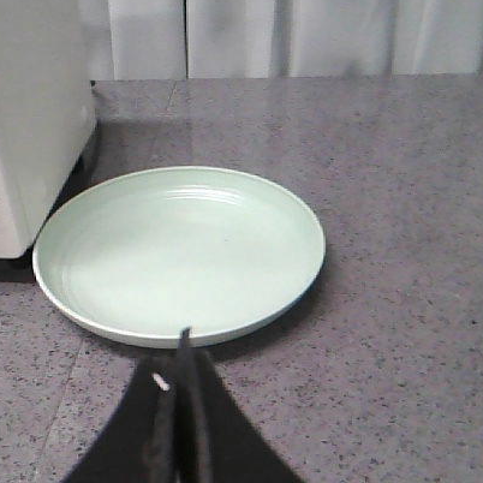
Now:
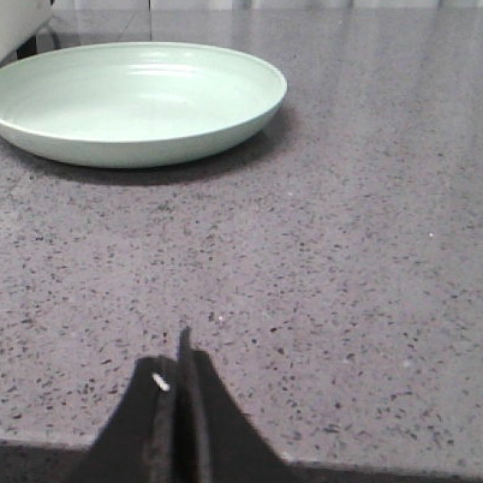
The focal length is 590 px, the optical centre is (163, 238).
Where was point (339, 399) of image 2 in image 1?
out of view
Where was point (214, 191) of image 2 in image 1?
[257, 375]
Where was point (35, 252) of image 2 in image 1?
hidden
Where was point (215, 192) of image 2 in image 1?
[258, 376]
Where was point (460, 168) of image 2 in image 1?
out of view
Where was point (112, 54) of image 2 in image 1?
[154, 178]
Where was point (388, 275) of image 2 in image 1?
out of view
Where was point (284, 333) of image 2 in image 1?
out of view
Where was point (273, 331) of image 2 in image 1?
out of view
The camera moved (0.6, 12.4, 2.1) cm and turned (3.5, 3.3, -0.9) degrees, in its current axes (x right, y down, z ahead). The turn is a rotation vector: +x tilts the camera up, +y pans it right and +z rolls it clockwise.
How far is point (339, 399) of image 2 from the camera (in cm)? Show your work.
Same point in image 1: out of view, so can't triangulate
Depth ≈ 18.9 cm
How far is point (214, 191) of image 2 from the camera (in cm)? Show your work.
Same point in image 1: (257, 375)
Lens distortion: small
With the camera's turn undone = (257, 375) rotated by (-3.5, -3.3, 0.9) degrees = (221, 414)
Shift in y = 414 − 191 = 223 px
Pixels from centre = 414 − 238 = 176 px
Depth = (focal length × move down − pixels from centre × move ahead) / shift = (590 × 12.4 − 176 × 2.1) / 223 = (7316 − 369.6) / 223 = 6946.4 / 223 = 31.1 cm
